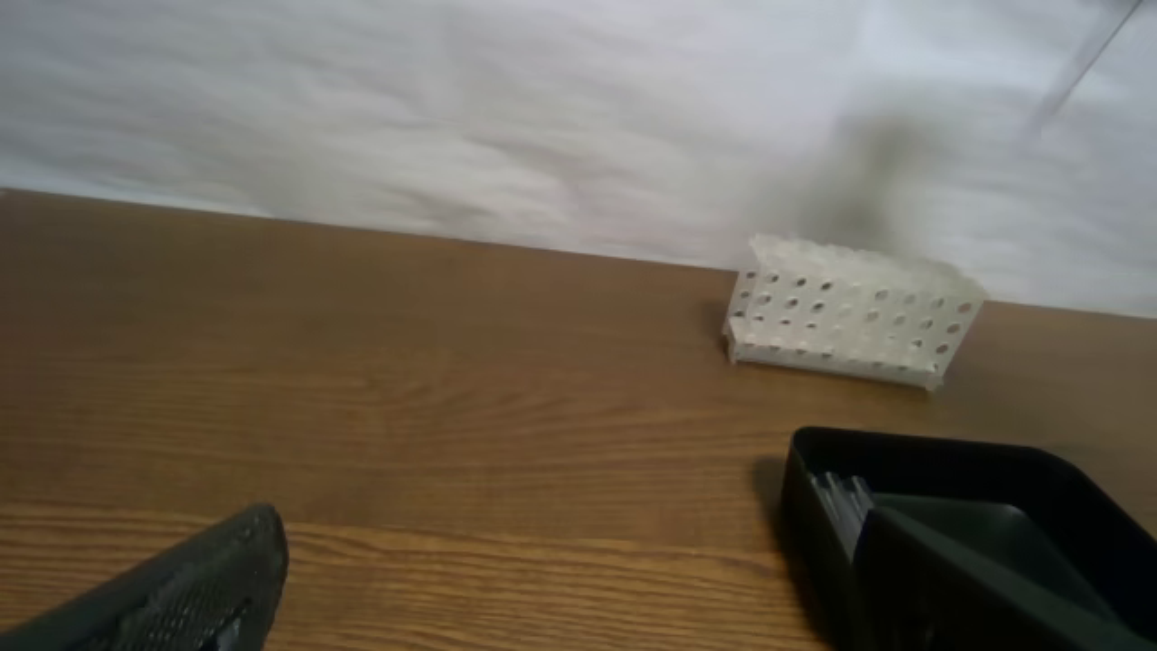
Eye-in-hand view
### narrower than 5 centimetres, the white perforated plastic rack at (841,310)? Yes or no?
No

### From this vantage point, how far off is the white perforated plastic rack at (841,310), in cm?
46.3 centimetres

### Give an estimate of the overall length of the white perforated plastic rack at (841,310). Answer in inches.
7.5 inches

